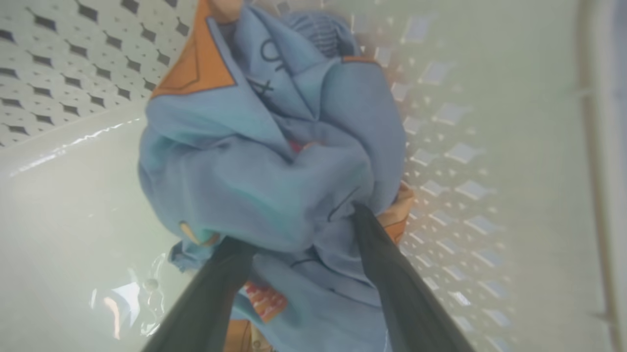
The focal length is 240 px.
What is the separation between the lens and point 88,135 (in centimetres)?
12.5

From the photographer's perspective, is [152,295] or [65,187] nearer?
[65,187]

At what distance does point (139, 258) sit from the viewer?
0.474 ft

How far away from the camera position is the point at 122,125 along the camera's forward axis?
12.9 cm

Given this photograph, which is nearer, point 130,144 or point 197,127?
point 197,127

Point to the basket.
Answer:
(465, 146)

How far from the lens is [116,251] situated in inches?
5.56

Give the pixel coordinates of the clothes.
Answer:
(275, 161)

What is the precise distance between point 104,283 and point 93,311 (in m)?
0.020

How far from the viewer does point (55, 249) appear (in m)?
0.133

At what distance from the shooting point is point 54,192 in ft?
0.418

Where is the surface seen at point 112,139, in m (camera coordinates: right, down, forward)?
(-0.113, -0.028, 0.129)

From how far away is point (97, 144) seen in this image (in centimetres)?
12.7

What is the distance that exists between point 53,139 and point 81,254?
70 millimetres

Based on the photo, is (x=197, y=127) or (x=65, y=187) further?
(x=65, y=187)

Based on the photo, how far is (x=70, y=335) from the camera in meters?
0.139

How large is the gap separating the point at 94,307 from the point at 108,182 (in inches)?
3.16

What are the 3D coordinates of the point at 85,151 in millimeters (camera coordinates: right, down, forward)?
(-127, -21, 127)

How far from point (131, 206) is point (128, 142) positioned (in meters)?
0.038
